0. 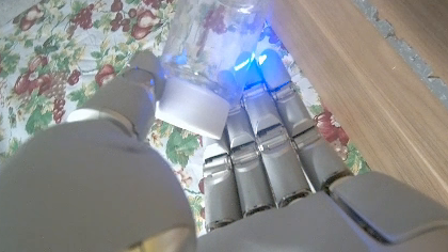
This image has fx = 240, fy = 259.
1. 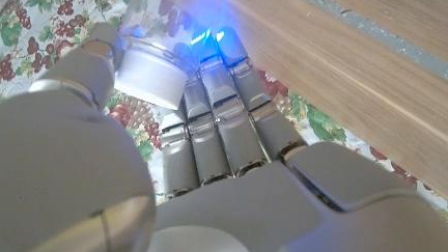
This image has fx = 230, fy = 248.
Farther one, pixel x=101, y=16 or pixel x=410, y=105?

pixel x=101, y=16

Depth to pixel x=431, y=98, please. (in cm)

27.0 cm

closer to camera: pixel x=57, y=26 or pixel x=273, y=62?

pixel x=273, y=62

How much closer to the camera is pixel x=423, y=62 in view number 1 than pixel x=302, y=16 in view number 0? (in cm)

18.3 cm

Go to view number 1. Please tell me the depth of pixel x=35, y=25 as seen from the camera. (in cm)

66.1 cm

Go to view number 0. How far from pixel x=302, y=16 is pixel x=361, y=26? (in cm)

15.3 cm

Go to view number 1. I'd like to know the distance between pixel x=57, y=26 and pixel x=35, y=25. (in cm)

8.2 cm

